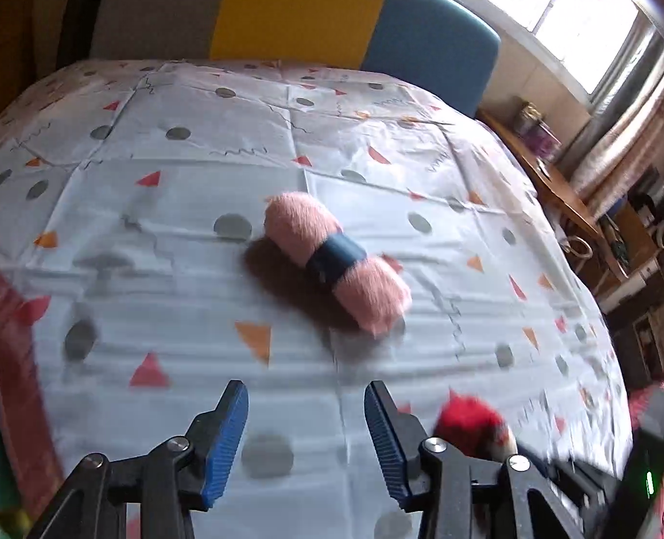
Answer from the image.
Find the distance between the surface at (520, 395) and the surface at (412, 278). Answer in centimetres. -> 16.7 centimetres.
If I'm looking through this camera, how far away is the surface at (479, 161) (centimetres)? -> 42.5 centimetres.
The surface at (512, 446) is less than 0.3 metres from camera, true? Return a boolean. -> True
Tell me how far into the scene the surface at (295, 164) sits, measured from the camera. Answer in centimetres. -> 31.7 centimetres.
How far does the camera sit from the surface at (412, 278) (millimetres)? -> 264 millimetres.
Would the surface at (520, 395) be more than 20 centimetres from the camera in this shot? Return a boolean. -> True
